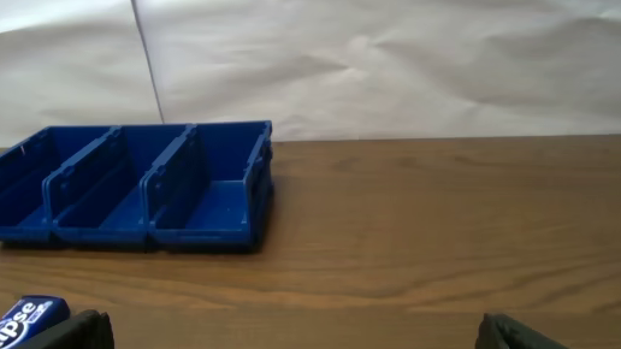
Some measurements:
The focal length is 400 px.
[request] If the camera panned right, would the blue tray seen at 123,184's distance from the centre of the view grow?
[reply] yes
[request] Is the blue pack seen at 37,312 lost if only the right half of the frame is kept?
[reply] yes
